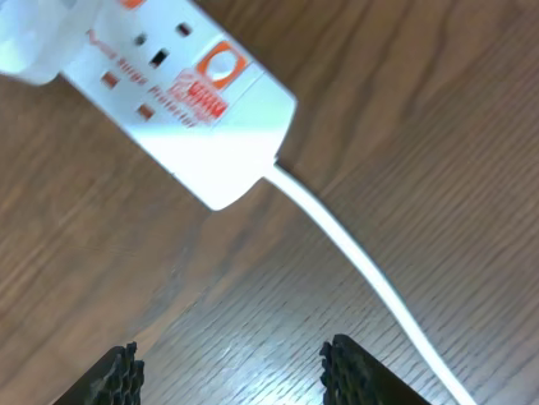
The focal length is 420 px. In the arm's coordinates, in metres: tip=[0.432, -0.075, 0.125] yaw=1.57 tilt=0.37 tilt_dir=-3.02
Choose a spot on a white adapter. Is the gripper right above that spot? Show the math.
White adapter: at (141, 51)
Spot straight below the gripper: (230, 276)
Error right in the image: about -0.041 m
Error up in the image: about 0.110 m
Image right, in the arm's axes = (cos(yaw), sin(yaw)) = (cos(1.57), sin(1.57)) = (0.001, 1.000)
Image up, in the arm's axes = (-sin(yaw), cos(yaw)) = (-1.000, 0.001)
Move = error right * image right + error up * image up = -0.041 * (0.001, 1.000) + 0.110 * (-1.000, 0.001) = (-0.110, -0.041) m
New position = tip + move = (0.432, -0.075) + (-0.110, -0.041) = (0.322, -0.116) m
Length of the move = sqrt((-0.110)^2 + (-0.041)^2) = 0.117 m
Lined up (within 0.02 m)? 0.117 >= 0.02, so no
